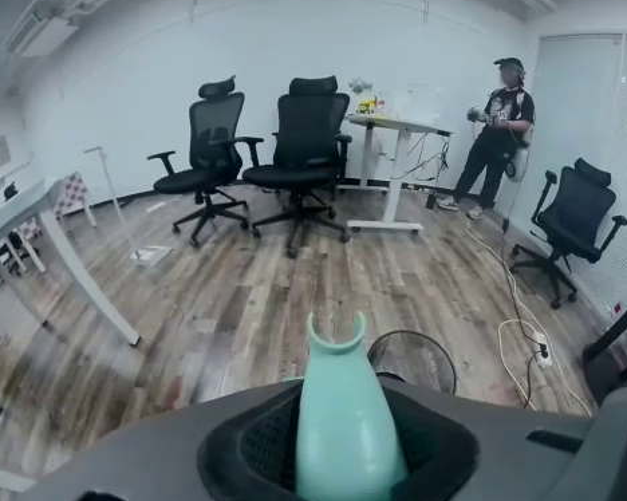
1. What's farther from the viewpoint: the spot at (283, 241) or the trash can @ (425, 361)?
The spot at (283, 241)
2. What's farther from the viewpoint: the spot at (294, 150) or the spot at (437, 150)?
The spot at (437, 150)
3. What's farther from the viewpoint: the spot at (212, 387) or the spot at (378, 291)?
The spot at (378, 291)
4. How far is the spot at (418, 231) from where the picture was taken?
1.50m
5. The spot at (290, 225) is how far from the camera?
1.55m
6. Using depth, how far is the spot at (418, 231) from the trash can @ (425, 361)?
1.12m
